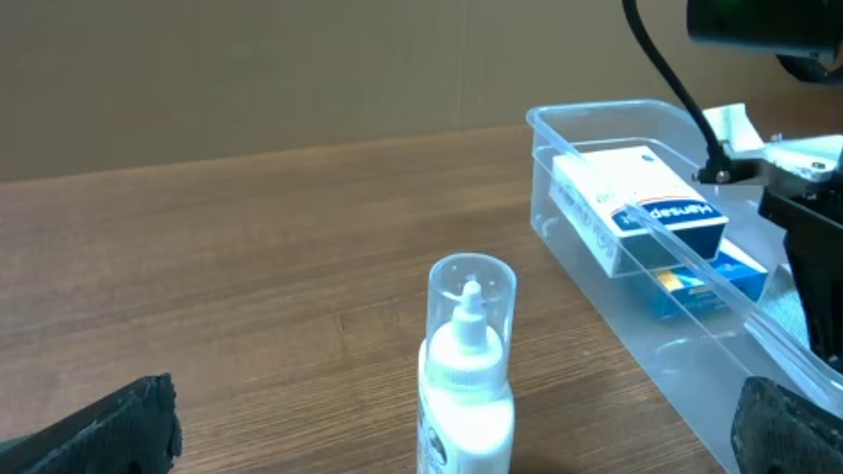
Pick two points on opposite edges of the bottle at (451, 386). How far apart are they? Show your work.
Real size ≈ 3.0 cm
Endpoints: (418, 386), (507, 388)
Apparent size = √((507 − 418)² + (388 − 386)²) = 89 px
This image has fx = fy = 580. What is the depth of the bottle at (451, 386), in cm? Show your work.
Distance from the camera = focal length × real size ÷ apparent size = 580 × 3.0 ÷ 89 = 19.6 cm
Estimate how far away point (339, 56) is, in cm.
57.7
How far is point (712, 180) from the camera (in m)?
0.31
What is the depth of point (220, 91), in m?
0.55
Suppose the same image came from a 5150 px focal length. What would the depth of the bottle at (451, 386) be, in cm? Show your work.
Distance from the camera = focal length × real size ÷ apparent size = 5150 × 3.0 ÷ 89 = 173.6 cm
